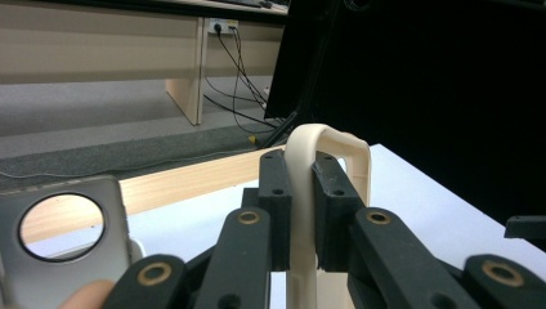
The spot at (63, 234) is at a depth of thirty-three centimetres.
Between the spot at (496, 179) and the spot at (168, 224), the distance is one hundred eight centimetres.
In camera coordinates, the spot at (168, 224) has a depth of thirty-seven centimetres.
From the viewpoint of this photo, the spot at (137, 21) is one hundred thirty-three centimetres away.
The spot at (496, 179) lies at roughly ninety-five centimetres from the camera.
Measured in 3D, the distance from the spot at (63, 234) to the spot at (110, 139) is one hundred forty-two centimetres.
